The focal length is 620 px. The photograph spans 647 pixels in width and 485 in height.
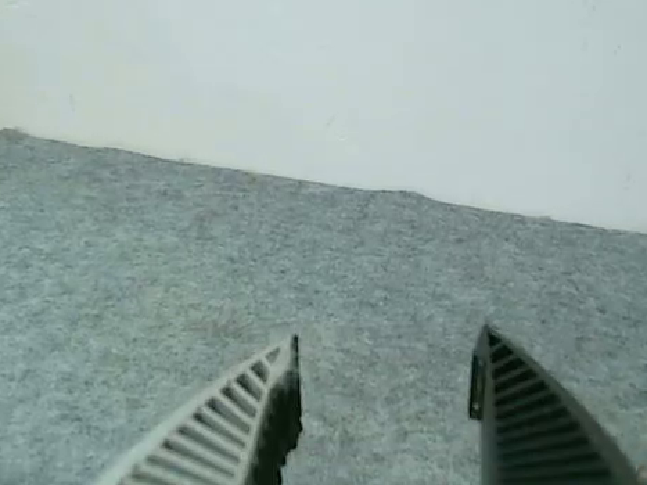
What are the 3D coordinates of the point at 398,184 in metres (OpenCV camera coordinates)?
(0.059, -0.045, 0.490)

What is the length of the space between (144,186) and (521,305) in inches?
11.64

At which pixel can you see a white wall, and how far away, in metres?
(481,47), 0.418 metres

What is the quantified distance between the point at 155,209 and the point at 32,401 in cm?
18.2

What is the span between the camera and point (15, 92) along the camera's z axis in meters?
0.553

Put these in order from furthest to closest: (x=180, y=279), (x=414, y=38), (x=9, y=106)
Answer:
1. (x=9, y=106)
2. (x=414, y=38)
3. (x=180, y=279)

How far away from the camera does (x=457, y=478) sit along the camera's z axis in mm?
275

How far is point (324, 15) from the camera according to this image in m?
0.440

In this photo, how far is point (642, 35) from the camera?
384mm

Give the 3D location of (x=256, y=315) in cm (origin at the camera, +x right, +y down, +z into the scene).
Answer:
(-3.9, 4.2, 36.7)

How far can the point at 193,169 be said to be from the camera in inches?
20.37

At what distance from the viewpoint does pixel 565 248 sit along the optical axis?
42.7 centimetres

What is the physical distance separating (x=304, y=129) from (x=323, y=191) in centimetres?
5.1

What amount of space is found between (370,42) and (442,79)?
0.057m

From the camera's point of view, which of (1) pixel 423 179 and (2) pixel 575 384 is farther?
(1) pixel 423 179

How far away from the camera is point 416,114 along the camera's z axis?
0.456m

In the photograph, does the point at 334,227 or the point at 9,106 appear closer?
the point at 334,227

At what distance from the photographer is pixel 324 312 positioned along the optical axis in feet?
1.213
